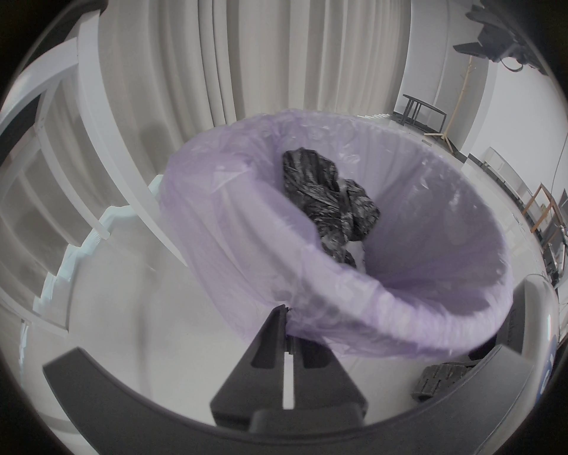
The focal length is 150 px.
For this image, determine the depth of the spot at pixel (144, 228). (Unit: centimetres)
33.4
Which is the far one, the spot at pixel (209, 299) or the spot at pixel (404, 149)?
spot at pixel (209, 299)
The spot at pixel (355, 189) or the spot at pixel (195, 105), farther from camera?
spot at pixel (195, 105)
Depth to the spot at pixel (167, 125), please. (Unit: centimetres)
32.6
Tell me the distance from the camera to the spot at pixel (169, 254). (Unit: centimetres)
29.1
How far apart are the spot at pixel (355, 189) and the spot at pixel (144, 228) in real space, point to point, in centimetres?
50.4
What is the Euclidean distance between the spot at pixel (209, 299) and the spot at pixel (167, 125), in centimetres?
48.5
